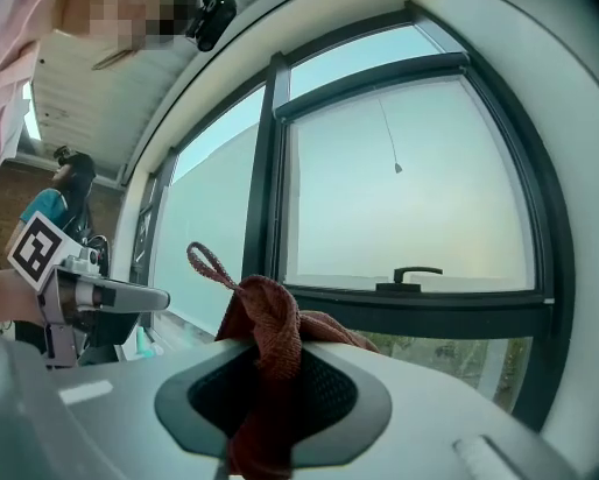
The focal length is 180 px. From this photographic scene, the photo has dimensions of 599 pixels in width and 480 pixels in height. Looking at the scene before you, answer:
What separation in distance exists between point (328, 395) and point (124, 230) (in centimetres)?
326.5

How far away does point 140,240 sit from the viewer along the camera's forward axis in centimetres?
186.4

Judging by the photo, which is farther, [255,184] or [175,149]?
[175,149]

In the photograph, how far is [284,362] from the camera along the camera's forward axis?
2.78 inches

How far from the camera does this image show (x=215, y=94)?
1.19m

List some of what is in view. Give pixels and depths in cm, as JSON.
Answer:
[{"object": "cloth", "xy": [269, 337], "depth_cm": 7.5}]

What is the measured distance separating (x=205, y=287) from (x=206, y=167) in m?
0.89

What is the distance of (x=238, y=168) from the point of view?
93.5 centimetres

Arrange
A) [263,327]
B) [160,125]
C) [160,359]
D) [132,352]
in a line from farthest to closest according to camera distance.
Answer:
[160,125] > [132,352] > [263,327] > [160,359]

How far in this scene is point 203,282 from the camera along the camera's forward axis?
0.95 meters

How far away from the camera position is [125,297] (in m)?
0.13

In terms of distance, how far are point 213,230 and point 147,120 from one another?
197.6 centimetres

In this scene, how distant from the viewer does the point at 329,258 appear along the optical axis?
0.59m

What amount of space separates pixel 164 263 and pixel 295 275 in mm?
1419

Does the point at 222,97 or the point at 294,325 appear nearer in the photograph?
the point at 294,325

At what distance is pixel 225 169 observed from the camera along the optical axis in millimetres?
1014

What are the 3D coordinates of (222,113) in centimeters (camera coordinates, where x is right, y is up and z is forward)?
(-64.8, 113.3, 128.8)

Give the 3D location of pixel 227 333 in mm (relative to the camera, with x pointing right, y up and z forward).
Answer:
(-40, -54, 87)
